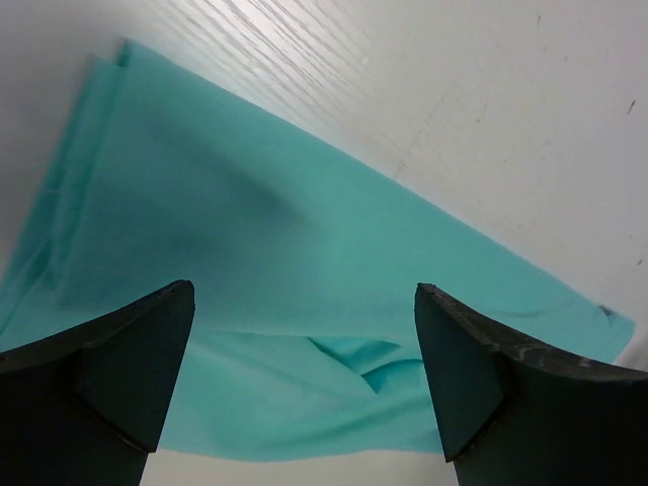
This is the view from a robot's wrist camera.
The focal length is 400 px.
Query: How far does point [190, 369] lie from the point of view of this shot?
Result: 249 mm
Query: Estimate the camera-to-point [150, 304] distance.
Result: 117 mm
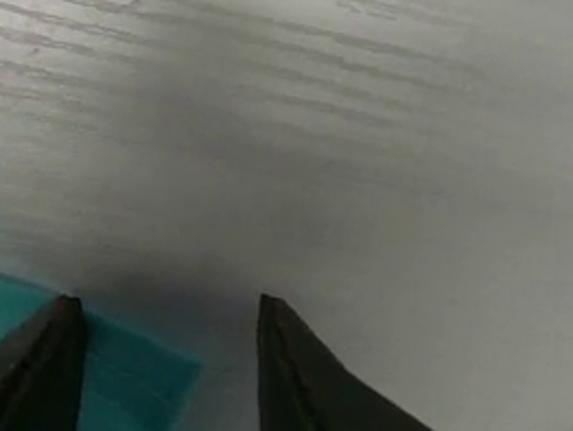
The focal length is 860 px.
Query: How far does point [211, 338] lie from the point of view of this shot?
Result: 152 mm
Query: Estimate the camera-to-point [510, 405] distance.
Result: 162 mm
